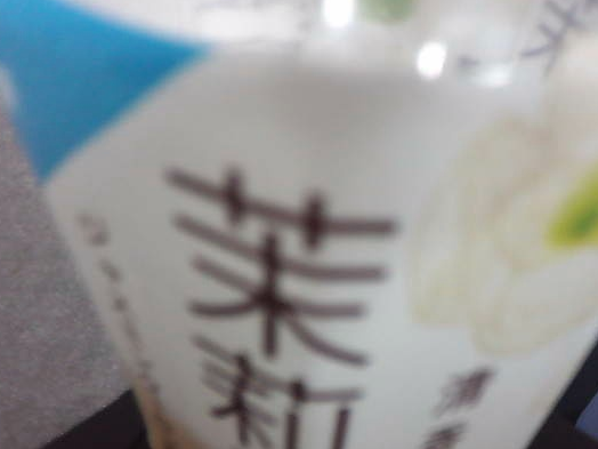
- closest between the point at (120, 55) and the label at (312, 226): The label at (312, 226).
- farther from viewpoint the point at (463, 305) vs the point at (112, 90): The point at (112, 90).
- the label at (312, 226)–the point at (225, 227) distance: 0.011 m.
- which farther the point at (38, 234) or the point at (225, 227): The point at (38, 234).
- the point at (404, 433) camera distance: 0.070 m.
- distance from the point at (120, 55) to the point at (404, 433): 0.074 m.
